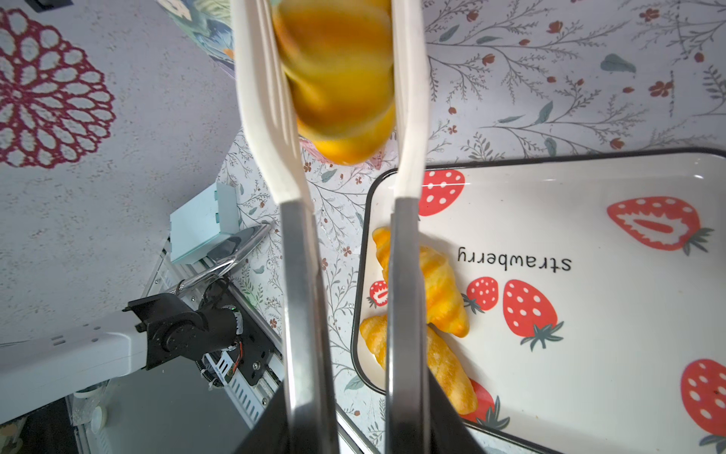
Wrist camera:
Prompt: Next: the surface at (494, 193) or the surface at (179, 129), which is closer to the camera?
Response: the surface at (494, 193)

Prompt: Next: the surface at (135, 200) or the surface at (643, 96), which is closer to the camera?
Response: the surface at (643, 96)

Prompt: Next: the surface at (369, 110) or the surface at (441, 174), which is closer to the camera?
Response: the surface at (369, 110)

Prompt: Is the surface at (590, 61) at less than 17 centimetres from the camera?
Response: no

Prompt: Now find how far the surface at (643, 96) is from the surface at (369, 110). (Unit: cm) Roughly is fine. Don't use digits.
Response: thirty-three centimetres

